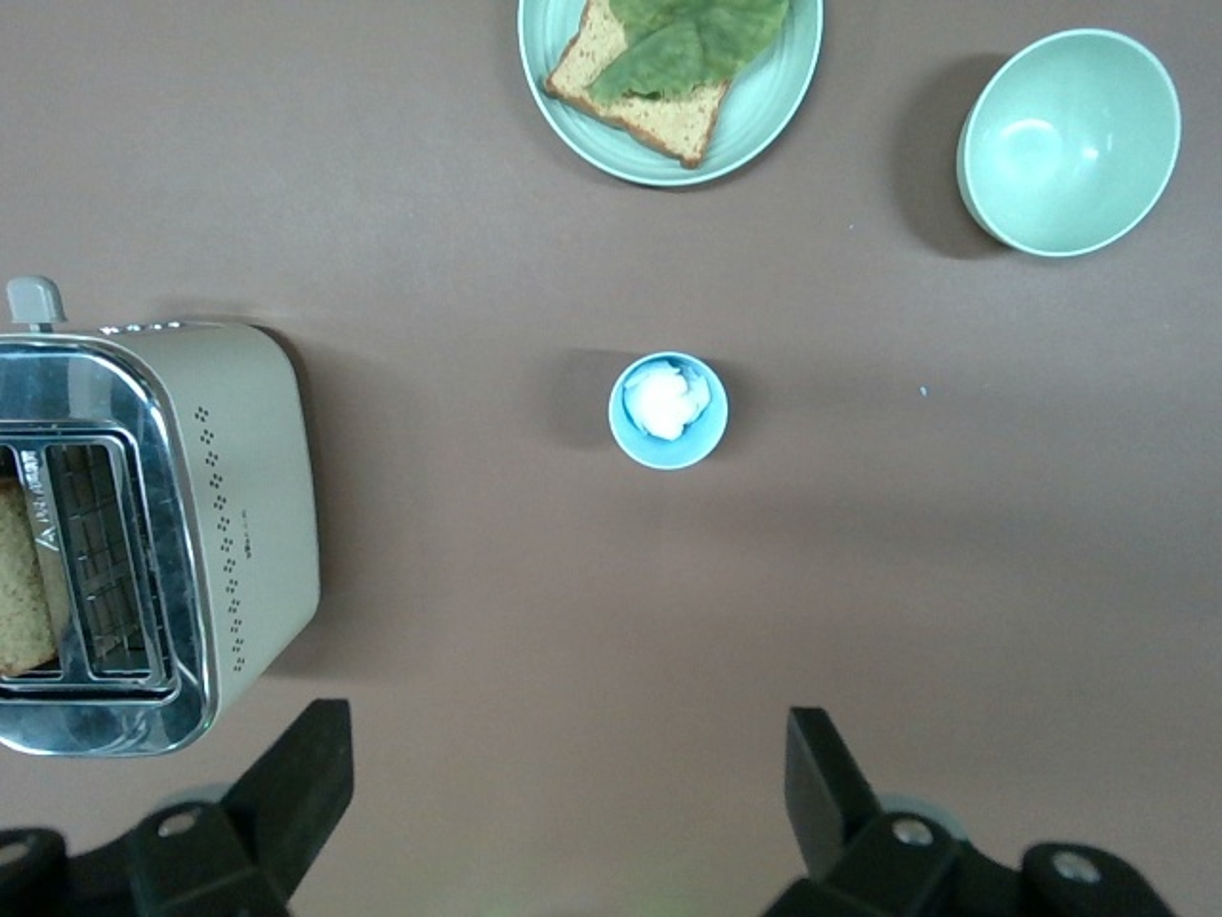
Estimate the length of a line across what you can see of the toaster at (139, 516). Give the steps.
Actual size ≈ 17.6 cm
Edge pixels: (25, 516), (314, 516)
Size in the image = 314 − 25 = 289 px
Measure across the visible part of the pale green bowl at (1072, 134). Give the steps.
Actual size ≈ 13.3 cm
Edge pixels: (999, 72), (1143, 216)
Size in the image = √((1143 − 999)² + (216 − 72)²) = 204 px
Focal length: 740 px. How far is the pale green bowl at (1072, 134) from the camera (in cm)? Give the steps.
Depth = focal length × actual size ÷ size in the image = 740 × 13.3 ÷ 204 = 48.2 cm
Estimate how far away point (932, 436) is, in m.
0.566
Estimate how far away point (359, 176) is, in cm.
53.0
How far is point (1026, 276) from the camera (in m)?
0.537
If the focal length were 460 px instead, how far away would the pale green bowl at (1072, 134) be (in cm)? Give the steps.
Depth = focal length × actual size ÷ size in the image = 460 × 13.3 ÷ 204 = 30.0 cm
